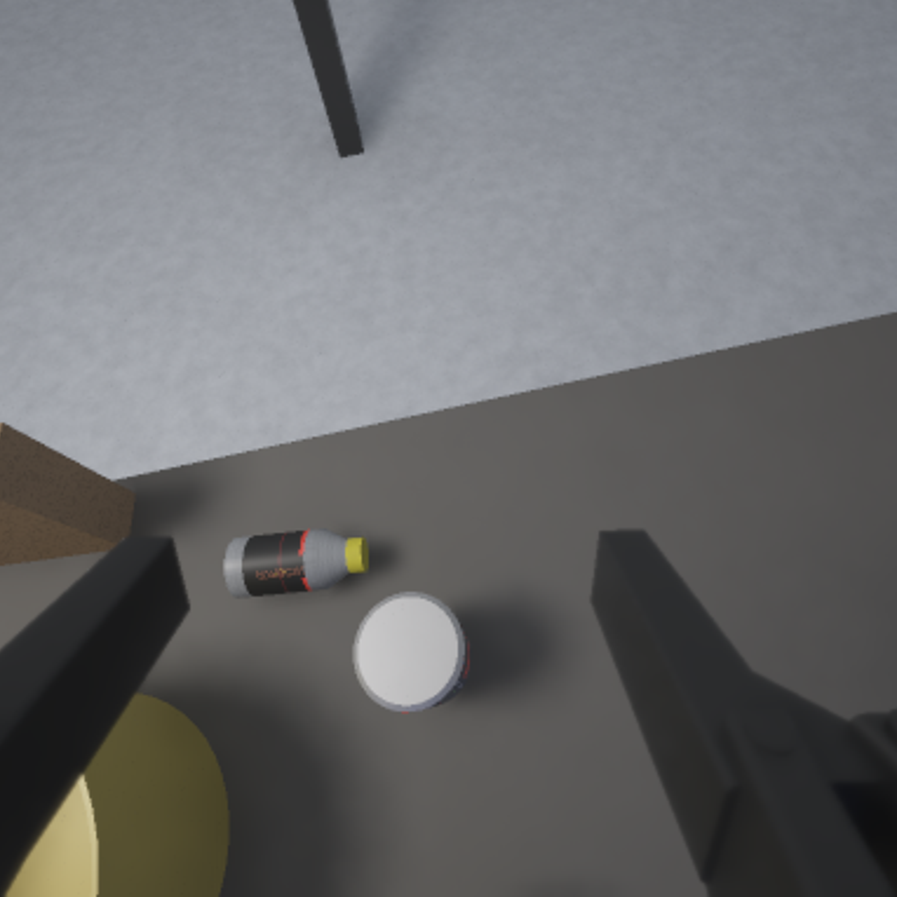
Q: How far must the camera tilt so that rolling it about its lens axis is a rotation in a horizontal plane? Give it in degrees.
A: 25
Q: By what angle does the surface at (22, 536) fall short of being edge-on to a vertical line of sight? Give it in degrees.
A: 0
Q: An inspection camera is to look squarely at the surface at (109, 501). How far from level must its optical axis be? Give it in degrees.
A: 0
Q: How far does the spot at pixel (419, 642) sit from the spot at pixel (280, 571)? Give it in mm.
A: 152
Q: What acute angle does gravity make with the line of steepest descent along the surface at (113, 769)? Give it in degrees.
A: 2
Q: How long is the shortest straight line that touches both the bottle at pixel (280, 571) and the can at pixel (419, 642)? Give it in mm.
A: 49
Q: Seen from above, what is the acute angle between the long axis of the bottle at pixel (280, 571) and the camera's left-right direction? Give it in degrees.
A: 5
